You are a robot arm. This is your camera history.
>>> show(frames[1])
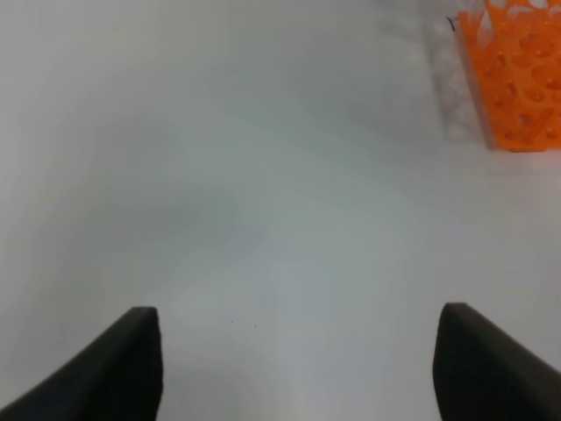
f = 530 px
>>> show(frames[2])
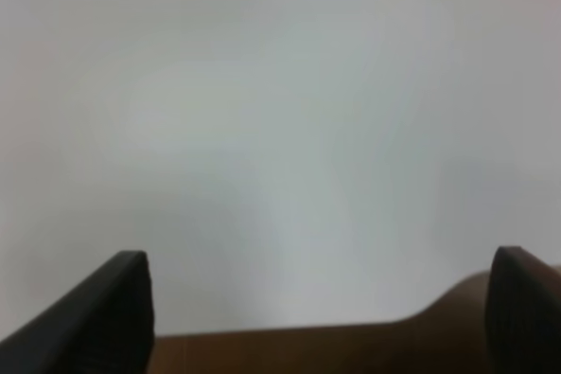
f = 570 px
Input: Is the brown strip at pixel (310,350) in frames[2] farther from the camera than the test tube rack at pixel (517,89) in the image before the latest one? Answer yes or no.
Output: No.
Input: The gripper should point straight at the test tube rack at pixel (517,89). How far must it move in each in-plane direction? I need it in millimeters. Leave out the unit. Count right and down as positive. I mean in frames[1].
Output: [178, -2]
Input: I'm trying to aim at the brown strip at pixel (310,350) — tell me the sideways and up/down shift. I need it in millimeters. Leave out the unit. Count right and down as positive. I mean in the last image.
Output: [0, 146]
